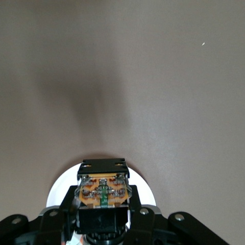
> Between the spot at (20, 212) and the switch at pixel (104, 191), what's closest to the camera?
the switch at pixel (104, 191)
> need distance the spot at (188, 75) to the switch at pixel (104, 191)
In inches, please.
about 10.2 in
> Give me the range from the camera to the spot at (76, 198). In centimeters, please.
about 14.2 cm
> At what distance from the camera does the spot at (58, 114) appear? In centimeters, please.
about 32.5 cm
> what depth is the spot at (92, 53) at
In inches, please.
about 12.5 in
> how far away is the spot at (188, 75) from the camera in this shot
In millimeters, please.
about 321 mm
